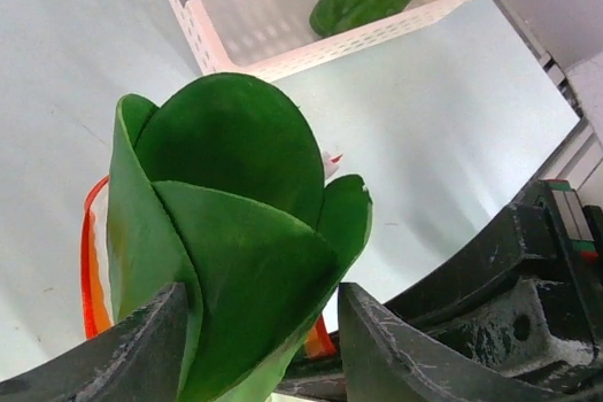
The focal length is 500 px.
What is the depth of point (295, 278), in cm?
14.9
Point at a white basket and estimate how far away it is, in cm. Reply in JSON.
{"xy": [242, 21], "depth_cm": 45.6}
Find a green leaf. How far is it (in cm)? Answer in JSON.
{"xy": [226, 141], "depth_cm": 18.4}
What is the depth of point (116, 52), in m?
0.42
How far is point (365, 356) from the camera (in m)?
0.11
